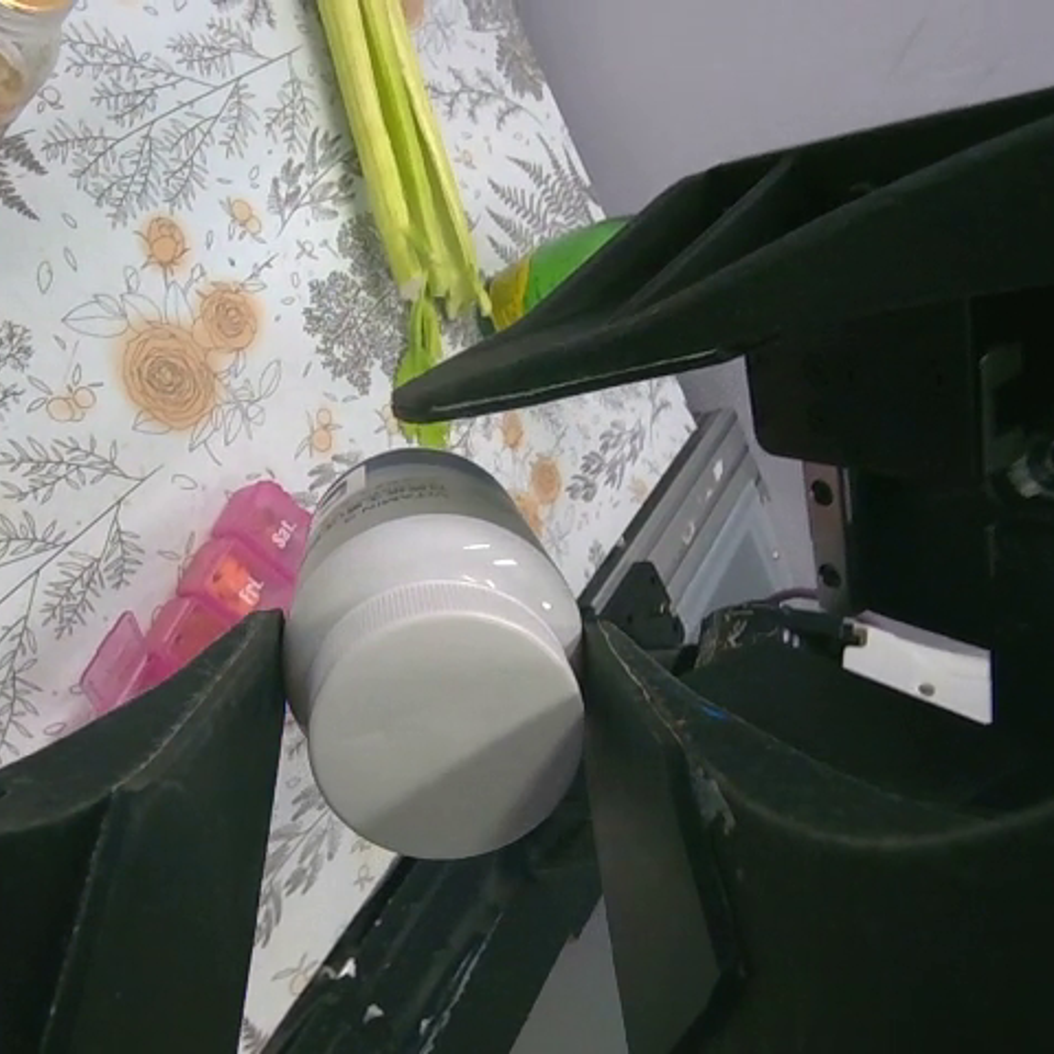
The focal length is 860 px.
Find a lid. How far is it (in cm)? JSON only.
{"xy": [442, 686], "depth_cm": 11.7}
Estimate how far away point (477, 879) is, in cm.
43.7
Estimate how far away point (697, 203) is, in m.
0.16
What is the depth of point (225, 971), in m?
0.11
